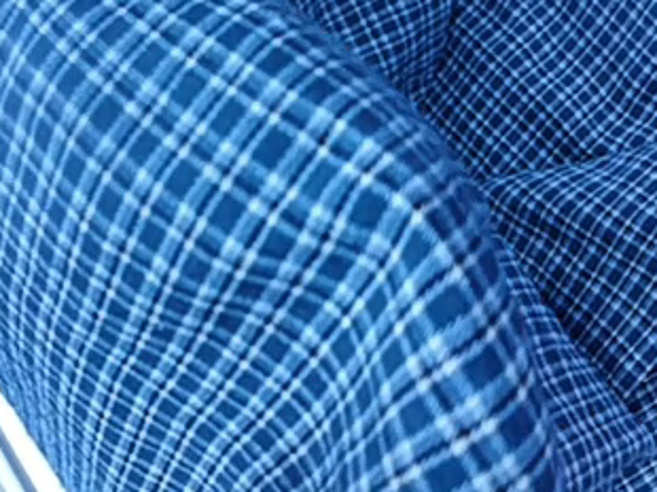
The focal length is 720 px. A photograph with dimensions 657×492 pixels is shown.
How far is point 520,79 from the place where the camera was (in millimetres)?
216

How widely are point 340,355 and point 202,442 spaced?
0.105ft

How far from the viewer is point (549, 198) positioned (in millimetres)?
191

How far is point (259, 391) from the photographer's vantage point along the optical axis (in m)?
0.106

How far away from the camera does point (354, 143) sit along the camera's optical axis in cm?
9.6

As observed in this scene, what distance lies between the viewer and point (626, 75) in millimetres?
201

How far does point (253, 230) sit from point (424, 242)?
0.025 metres

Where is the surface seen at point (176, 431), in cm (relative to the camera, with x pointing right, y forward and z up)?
(-2.5, 11.6, -3.1)

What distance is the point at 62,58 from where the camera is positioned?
0.111m

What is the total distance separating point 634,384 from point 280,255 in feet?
0.400

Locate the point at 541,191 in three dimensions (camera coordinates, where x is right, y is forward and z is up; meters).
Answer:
(0.059, 0.193, 0.014)

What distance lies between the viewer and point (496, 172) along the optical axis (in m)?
0.216

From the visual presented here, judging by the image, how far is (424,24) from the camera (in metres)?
0.222

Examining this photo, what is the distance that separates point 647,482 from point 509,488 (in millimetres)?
125

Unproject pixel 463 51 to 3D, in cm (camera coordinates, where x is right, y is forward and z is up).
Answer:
(4.4, 22.6, 6.3)

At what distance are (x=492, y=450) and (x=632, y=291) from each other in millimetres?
113

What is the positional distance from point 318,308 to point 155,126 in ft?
0.120

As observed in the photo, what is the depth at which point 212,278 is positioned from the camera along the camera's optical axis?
0.346 feet
